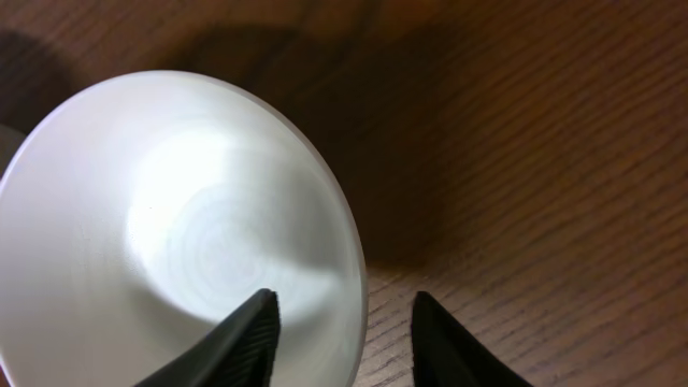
The white bowl near <184, 237> within 5.9cm of the fingers' ends? Return a boolean.
false
